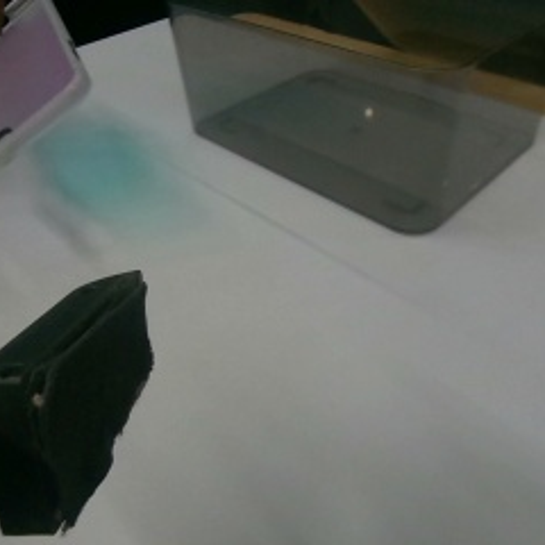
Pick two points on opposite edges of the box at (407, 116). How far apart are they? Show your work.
True size ~ 24.9 cm
Edge pixels: (191, 116), (539, 116)
Size in pixels = 539 - 191 = 348 px
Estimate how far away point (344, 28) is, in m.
0.435
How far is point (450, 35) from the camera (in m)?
0.374
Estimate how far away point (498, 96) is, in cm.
26.7
